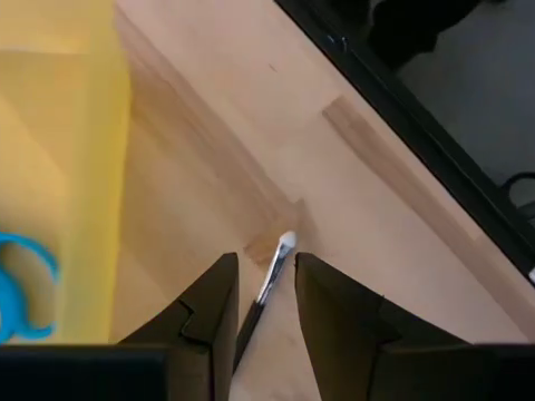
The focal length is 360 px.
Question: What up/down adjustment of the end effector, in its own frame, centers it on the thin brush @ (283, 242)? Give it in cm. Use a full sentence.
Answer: In the gripper's frame, the vertical correction needed to align with the thin brush @ (283, 242) is 2.5 cm down.

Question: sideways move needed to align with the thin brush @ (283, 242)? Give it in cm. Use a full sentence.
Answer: Compared with the fingertips, the thin brush @ (283, 242) sits off to the side by 1.4 cm to the right.

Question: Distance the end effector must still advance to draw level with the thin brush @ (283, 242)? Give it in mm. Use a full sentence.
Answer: The approach depth from the fingertips to the thin brush @ (283, 242) is about 69 mm.

